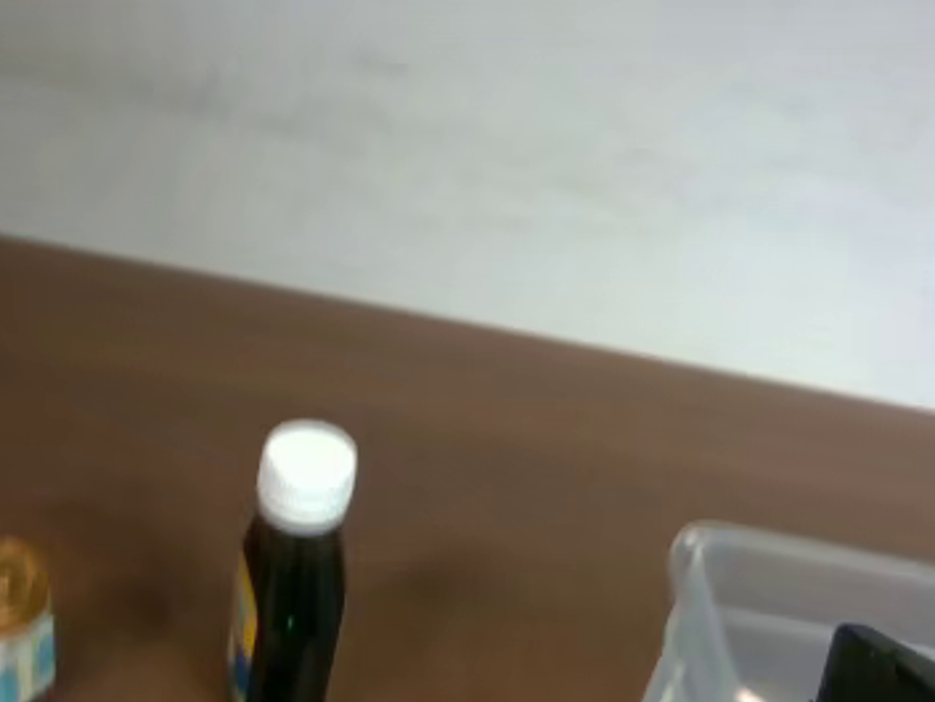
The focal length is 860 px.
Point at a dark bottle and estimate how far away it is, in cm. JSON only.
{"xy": [287, 610], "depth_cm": 27.8}
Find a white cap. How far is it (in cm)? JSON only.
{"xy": [305, 486], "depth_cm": 26.1}
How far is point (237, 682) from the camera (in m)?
0.302
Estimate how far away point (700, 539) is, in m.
0.291
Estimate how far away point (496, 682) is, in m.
0.350
